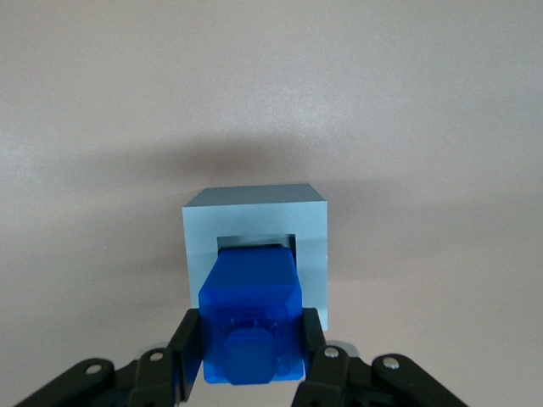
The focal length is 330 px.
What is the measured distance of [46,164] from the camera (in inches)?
10.67

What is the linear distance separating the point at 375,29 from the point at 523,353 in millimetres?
337

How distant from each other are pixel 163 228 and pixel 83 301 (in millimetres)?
103

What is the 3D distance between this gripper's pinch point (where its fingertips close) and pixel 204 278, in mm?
71

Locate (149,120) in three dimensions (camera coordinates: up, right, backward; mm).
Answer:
(68, -103, -267)

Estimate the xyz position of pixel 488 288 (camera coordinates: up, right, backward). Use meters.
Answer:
(-0.080, 0.201, -0.305)

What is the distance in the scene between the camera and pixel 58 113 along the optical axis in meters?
0.26

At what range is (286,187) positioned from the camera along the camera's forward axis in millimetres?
265

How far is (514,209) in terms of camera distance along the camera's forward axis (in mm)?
292

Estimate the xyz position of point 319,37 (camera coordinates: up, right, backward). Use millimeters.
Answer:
(133, 35, -259)

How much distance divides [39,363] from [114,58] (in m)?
0.29

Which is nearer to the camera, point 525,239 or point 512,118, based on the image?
point 512,118

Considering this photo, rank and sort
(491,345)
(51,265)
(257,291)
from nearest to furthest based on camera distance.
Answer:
1. (257,291)
2. (51,265)
3. (491,345)

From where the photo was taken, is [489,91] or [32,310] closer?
[489,91]

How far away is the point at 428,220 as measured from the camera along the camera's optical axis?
291 mm

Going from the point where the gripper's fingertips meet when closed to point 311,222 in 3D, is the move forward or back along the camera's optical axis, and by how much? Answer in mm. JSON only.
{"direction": "forward", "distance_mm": 54}

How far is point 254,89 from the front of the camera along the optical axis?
26.5cm

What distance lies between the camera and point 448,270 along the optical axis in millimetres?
301

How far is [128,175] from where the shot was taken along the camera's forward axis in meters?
0.28

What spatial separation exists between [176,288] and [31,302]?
5.17 inches

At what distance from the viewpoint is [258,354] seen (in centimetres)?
13.4

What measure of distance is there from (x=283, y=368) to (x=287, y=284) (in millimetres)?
37

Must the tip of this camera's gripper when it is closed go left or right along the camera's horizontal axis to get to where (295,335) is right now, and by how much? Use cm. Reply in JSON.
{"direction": "right", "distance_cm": 1.9}

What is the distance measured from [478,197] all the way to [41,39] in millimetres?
384

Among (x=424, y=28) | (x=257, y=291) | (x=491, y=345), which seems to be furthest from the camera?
(x=491, y=345)

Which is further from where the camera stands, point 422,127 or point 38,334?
point 38,334

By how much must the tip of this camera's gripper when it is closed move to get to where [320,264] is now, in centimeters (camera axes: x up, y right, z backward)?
(1.4, 3.9, -5.9)
